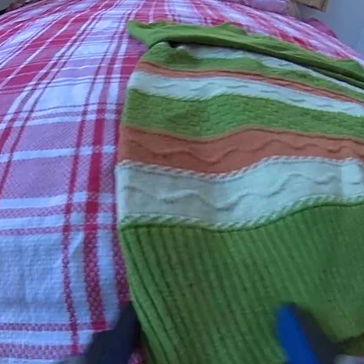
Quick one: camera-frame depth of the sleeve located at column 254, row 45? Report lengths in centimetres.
33.9 cm
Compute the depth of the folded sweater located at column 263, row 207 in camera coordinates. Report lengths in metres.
0.128 m
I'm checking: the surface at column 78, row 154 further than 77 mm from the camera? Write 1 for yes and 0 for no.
1
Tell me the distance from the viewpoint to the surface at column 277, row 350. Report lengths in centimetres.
8.4 cm
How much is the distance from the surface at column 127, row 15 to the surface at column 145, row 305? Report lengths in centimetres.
55.5 cm
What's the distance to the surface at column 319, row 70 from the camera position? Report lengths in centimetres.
33.3 cm
